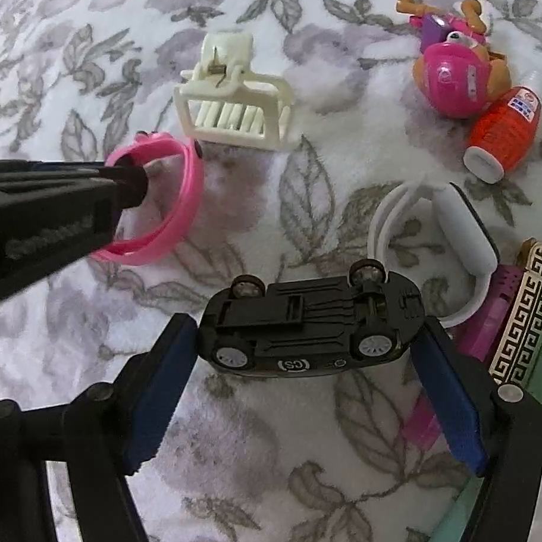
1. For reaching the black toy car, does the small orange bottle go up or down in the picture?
down
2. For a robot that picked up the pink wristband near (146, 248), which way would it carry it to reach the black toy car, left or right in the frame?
right
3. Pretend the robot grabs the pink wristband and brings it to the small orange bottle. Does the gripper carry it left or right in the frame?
right
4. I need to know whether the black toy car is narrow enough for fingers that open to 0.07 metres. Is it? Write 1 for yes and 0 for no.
1
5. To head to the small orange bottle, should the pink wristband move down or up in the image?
up
